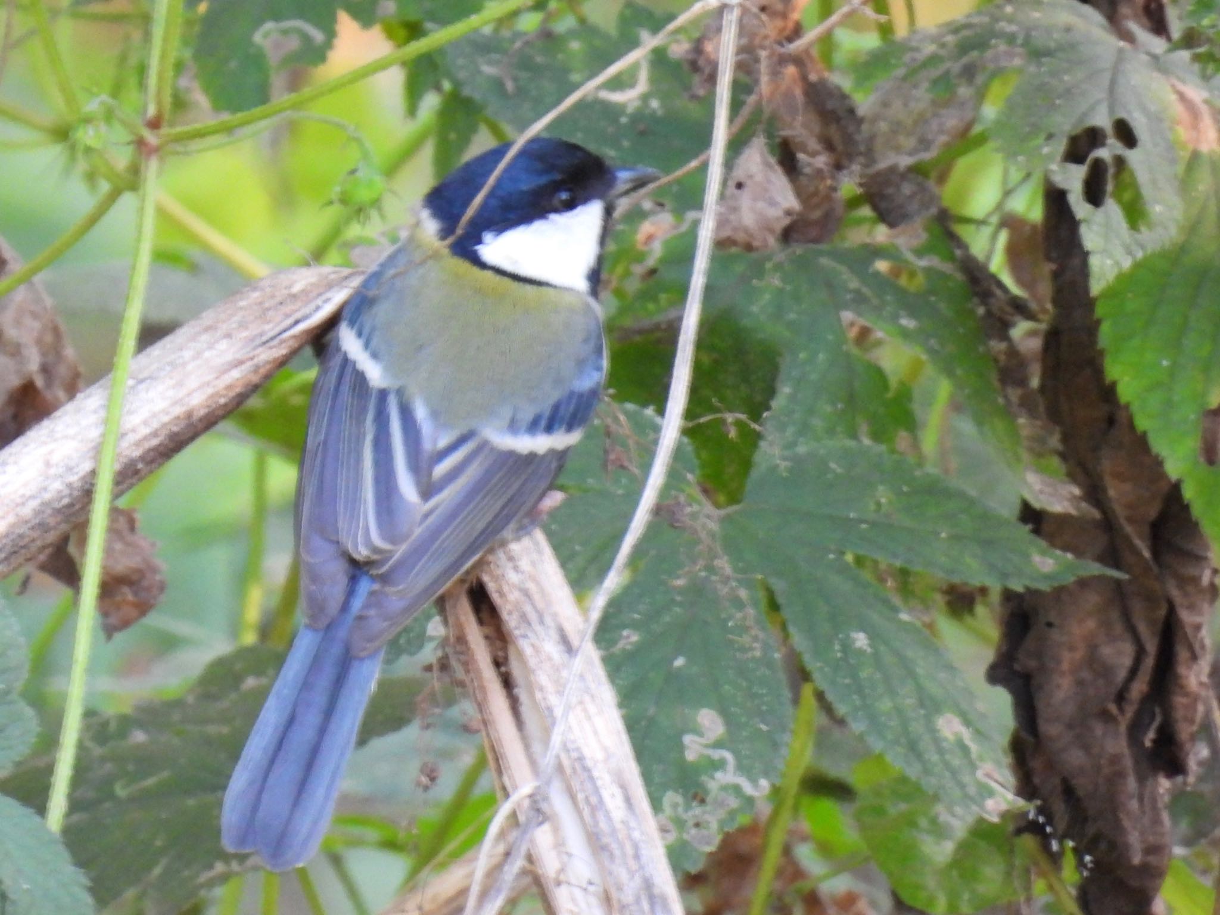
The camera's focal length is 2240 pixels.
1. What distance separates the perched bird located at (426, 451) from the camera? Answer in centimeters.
39.2
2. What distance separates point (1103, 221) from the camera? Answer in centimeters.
35.9
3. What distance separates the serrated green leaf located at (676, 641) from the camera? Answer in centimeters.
35.7
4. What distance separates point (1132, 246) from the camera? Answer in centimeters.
35.8
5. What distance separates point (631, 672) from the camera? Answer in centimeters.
35.3
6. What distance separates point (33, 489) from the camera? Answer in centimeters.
31.9
